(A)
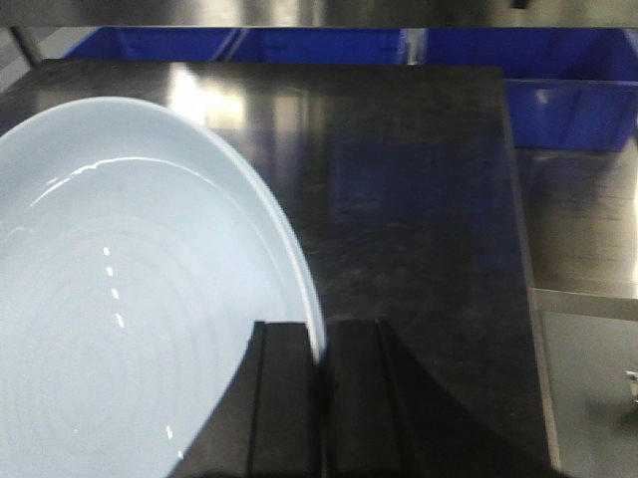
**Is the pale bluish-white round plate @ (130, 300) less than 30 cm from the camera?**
Yes

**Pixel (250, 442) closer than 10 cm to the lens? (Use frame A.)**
Yes

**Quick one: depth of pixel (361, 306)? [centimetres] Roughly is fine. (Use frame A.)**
36

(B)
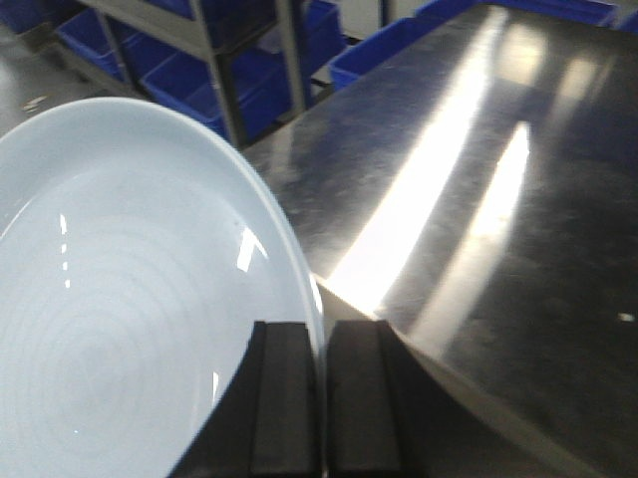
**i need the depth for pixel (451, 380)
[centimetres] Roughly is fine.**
33

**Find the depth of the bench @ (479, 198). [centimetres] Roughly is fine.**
46

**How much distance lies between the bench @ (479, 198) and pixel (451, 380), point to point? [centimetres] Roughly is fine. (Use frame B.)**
19

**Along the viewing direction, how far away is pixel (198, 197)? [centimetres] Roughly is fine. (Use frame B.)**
17

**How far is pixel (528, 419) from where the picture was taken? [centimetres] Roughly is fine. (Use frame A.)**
30

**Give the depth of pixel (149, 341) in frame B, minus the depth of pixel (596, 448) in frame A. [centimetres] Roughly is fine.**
-89

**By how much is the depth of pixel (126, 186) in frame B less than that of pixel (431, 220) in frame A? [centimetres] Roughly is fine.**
23

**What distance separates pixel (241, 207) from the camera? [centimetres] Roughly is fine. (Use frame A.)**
16

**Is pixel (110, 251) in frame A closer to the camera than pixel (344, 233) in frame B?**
Yes

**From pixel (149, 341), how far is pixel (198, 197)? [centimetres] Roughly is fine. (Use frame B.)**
5

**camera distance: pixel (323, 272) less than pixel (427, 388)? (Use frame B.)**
No

